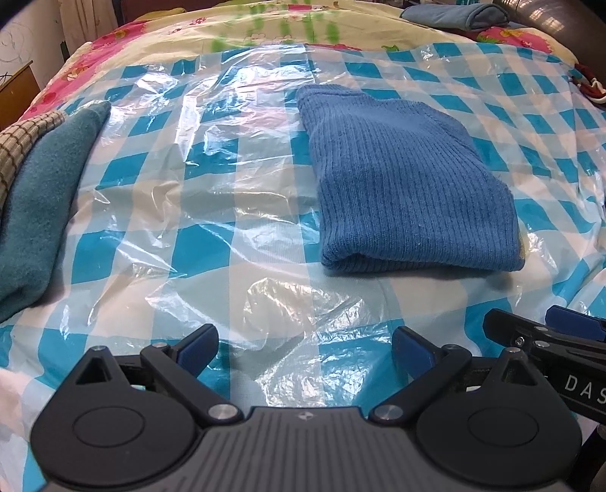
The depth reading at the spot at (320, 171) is two hundred three millimetres.
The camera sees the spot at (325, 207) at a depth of one hundred eighty-seven millimetres.
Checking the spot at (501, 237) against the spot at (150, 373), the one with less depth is the spot at (150, 373).
